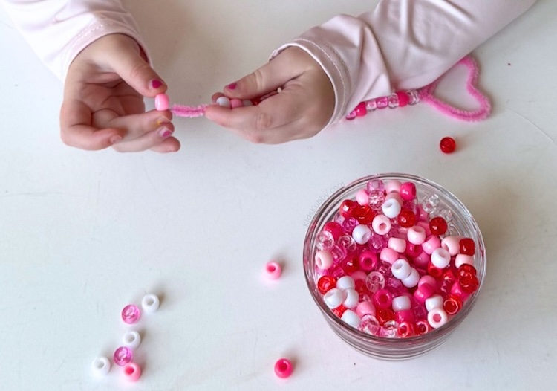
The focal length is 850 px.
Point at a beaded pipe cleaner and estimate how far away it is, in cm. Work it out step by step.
Position in the image: (369, 103)
Opposite edges: (155, 106), (485, 97)
Apparent size = sqrt((485 - 155)^2 + (106 - 97)^2) = 330 px
Actual size ≈ 18.3 cm
Depth = focal length * actual size / apparent size = 850 * 18.3 / 330 = 47.1 cm
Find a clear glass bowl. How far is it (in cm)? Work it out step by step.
Position in the image: (384, 343)
Opposite edges: (378, 357), (409, 175)
Apparent size = sqrt((409 - 378)^2 + (357 - 175)^2) = 185 px
Actual size ≈ 8.7 cm
Depth = focal length * actual size / apparent size = 850 * 8.7 / 185 = 40.0 cm
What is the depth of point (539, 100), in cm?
47.0
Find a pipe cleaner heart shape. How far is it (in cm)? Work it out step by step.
Position in the image: (471, 91)
Opposite edges: (419, 95), (486, 97)
Apparent size = sqrt((486 - 419)^2 + (97 - 95)^2) = 67 px
Actual size ≈ 3.7 cm
Depth = focal length * actual size / apparent size = 850 * 3.7 / 67 = 46.9 cm
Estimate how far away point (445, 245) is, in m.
0.411
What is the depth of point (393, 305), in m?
0.405
